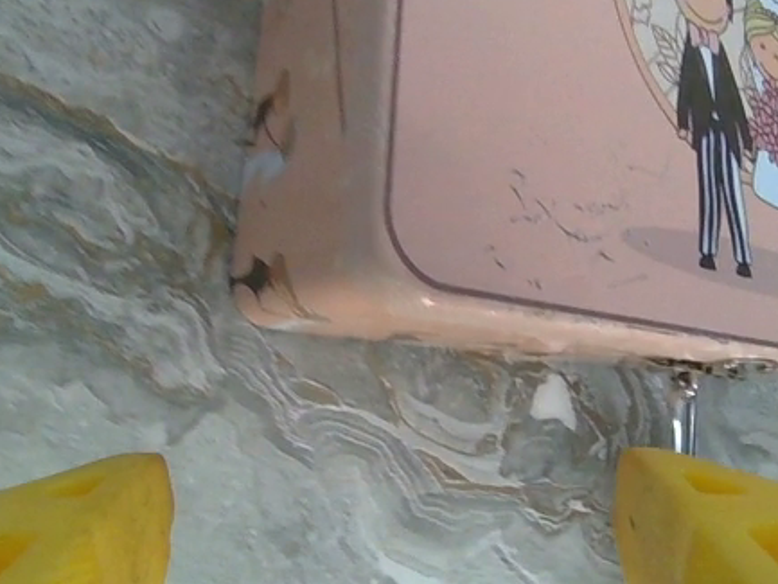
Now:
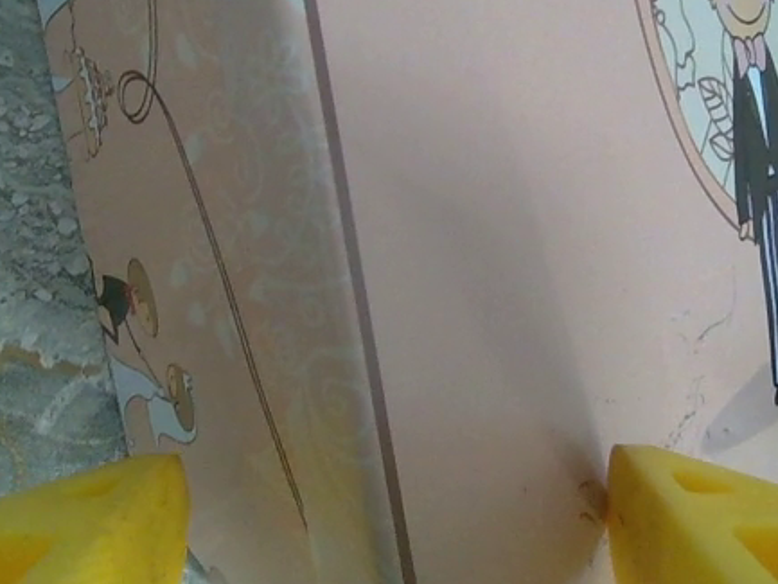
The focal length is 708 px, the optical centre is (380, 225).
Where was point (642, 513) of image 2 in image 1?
on the gripper
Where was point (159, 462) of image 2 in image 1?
on the gripper
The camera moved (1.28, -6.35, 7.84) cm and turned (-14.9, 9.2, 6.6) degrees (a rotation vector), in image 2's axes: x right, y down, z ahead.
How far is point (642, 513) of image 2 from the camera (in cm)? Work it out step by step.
Match in image 1: it moves with the camera, so can't triangulate
Depth ≈ 7.9 cm
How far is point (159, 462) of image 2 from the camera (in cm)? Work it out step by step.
Match in image 1: it moves with the camera, so can't triangulate
Depth ≈ 8.6 cm
